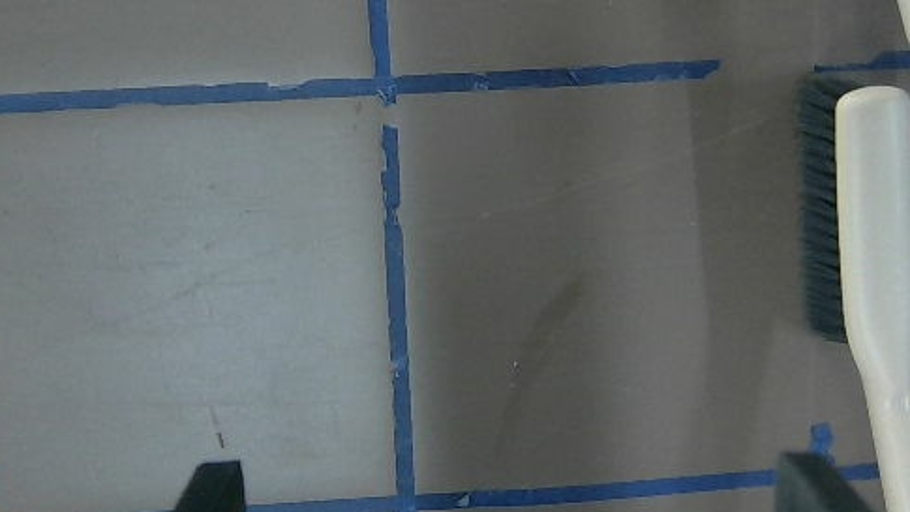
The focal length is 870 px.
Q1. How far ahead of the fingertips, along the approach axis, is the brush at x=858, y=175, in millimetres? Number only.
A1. 276

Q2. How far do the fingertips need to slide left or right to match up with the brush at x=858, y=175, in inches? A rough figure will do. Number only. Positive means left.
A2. -8

